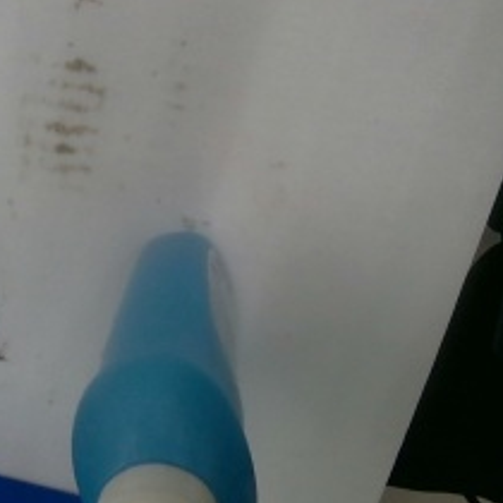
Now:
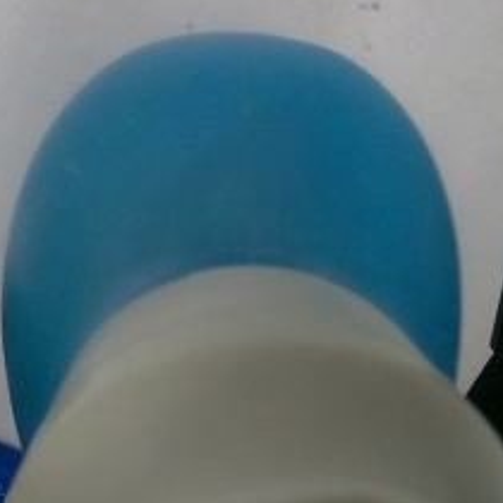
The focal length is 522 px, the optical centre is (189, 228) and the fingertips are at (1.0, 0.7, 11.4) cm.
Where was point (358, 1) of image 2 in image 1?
[267, 162]
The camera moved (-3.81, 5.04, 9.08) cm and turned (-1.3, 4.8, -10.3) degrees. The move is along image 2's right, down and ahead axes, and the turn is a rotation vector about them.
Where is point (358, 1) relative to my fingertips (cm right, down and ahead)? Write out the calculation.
Match in image 1: (267, 162)
Lens distortion: small
With the camera's turn undone = (267, 162) rotated by (1.3, -4.8, 10.3) degrees = (235, 162)
Parallax in y = 162 − 1 = 161 px
Pixels from centre = 162 − 228 = -66 px
Depth = (focal length × move down − pixels from centre × move ahead) ÷ parallax = (522 × 5.04 − (-66) × 9.08) ÷ 161 = (2630.88 − (-599.28)) ÷ 161 = 3230.16 ÷ 161 = 20.1 cm
Right of the camera = (x − centre x) × depth ÷ focal length = (358 − 189) × 20.1 ÷ 522 = 6.5 cm
Down from the camera = (y − centre y) × depth ÷ focal length = (1 − 228) × 20.1 ÷ 522 = -8.7 cm
From the fingertips = (right, down, depth) − fingertips = (6.5, -8.7, 20.1) − (1.0, 0.7, 11.4) = (5.5, -9.4, 8.7) cm
Between the fingers? no
